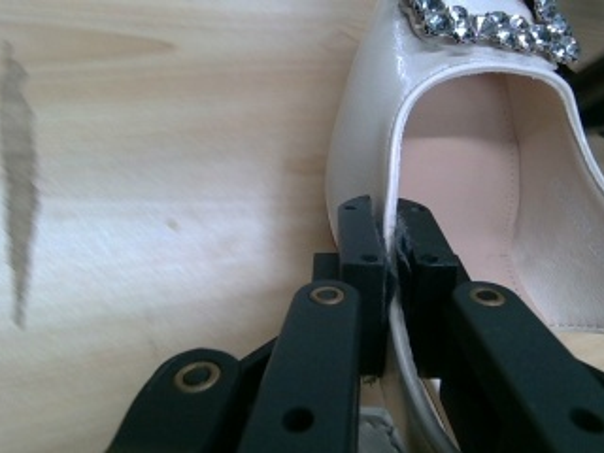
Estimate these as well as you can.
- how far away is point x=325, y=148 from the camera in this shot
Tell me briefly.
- Seen from the camera, point x=325, y=148 lies at a depth of 17.0 centimetres.
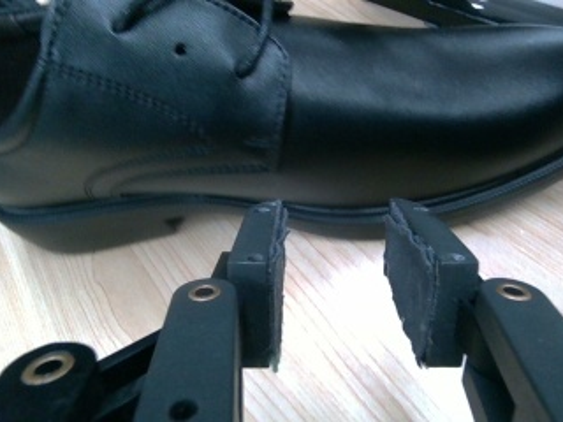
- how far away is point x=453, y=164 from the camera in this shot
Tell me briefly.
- Seen from the camera, point x=453, y=164 lies at a depth of 13.9 centimetres.
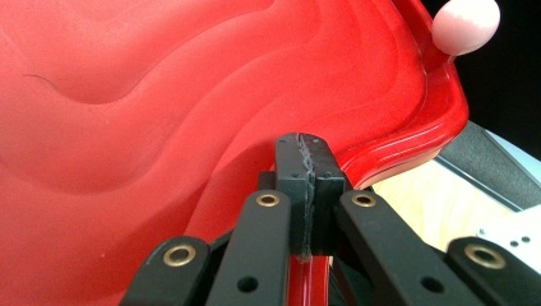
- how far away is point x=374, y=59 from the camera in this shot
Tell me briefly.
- Seen from the camera, point x=374, y=59 lies at a depth of 16.9 centimetres.
